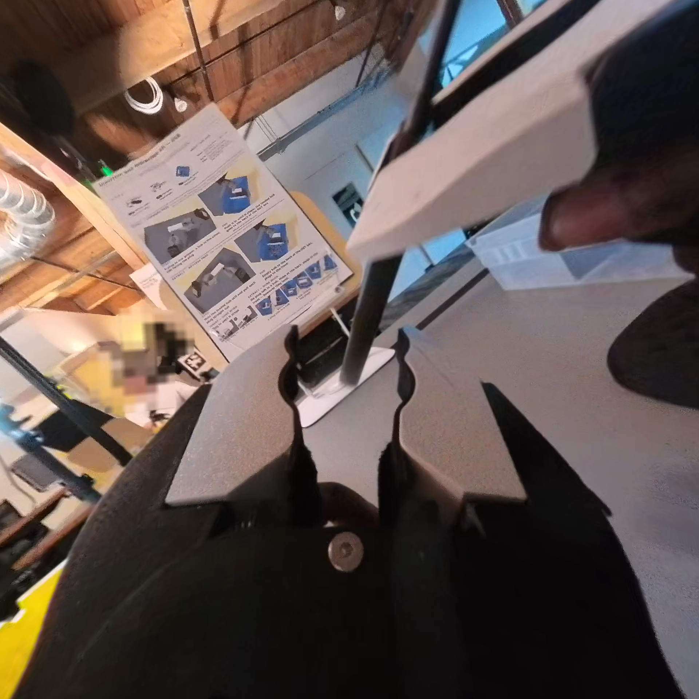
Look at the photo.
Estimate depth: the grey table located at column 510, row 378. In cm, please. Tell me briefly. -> The depth is 29 centimetres.
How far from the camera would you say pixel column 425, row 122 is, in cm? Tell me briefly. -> 9 centimetres from the camera.
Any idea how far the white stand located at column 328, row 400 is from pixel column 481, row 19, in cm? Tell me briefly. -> It comes to 666 centimetres.
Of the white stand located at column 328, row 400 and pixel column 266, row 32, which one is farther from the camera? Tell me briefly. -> I think pixel column 266, row 32.
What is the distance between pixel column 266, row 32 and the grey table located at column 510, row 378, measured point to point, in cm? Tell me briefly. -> It comes to 475 centimetres.
